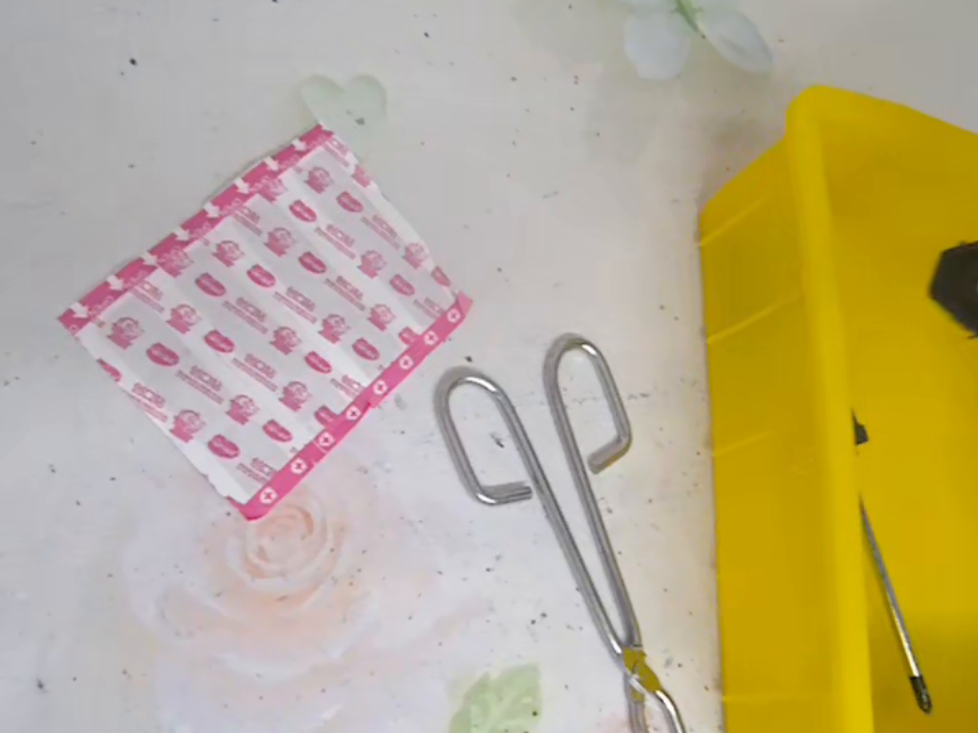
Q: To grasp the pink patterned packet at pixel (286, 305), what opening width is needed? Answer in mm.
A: 115 mm
